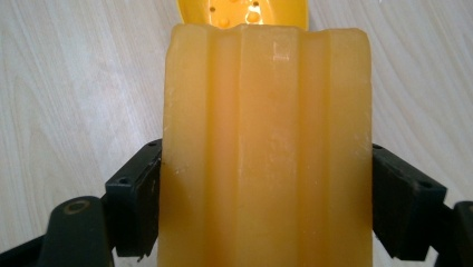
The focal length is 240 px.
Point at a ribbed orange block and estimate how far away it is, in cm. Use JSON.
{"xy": [267, 150], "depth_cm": 7.5}
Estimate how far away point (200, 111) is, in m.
0.077
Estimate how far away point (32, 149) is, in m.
0.184
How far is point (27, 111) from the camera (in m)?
0.186
